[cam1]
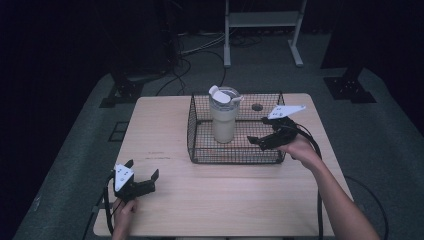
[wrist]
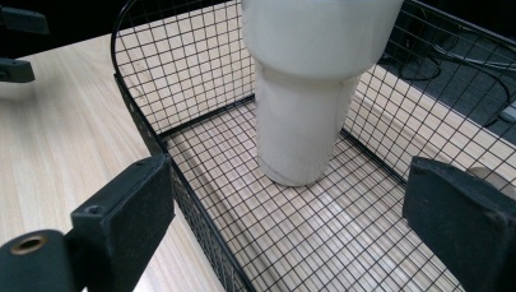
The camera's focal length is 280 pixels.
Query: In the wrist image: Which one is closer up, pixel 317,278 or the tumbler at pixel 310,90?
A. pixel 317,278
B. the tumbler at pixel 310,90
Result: B. the tumbler at pixel 310,90
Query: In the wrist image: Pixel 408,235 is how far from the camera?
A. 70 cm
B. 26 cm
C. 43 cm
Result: B. 26 cm
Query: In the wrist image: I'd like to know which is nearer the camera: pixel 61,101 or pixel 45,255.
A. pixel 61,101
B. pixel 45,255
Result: B. pixel 45,255
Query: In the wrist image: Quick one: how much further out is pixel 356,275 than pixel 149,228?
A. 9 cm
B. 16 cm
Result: B. 16 cm
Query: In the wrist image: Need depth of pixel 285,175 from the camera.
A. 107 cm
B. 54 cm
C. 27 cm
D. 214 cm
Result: C. 27 cm
